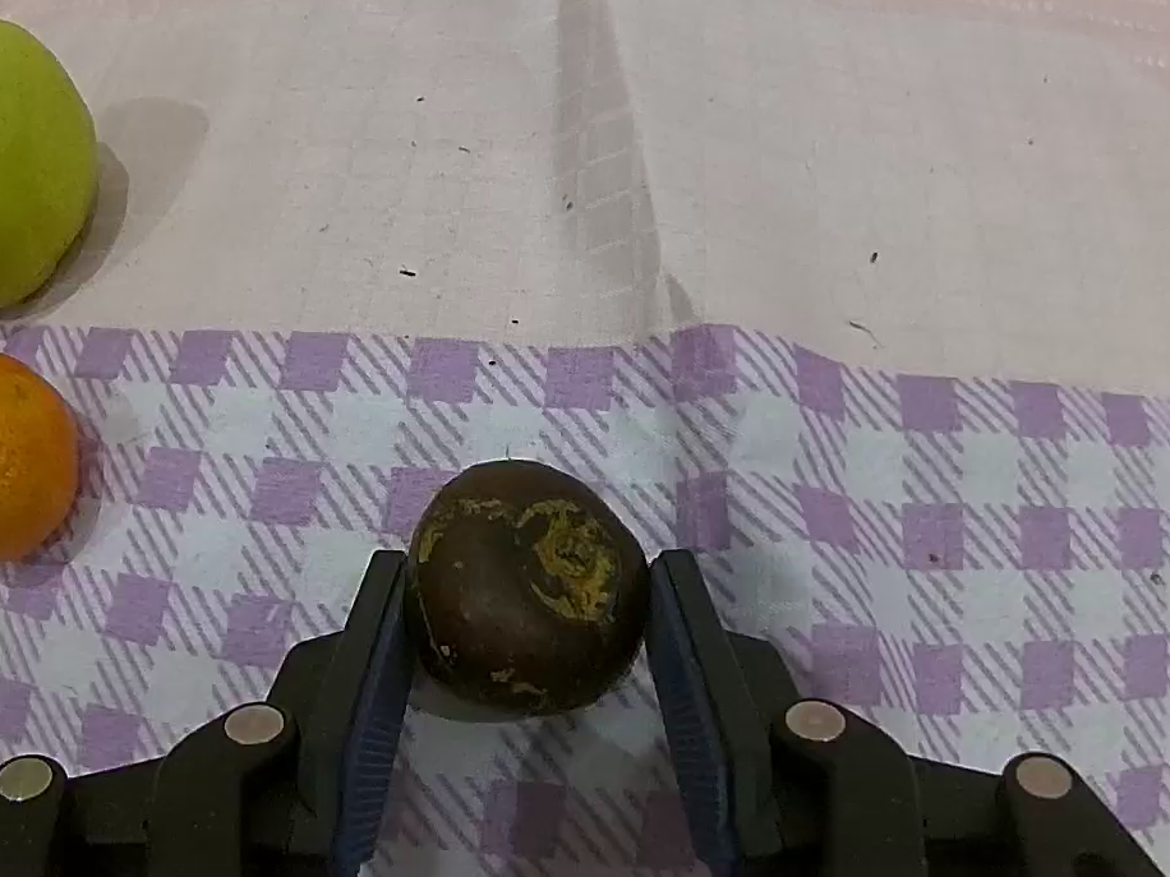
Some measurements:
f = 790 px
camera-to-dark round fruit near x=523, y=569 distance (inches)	4
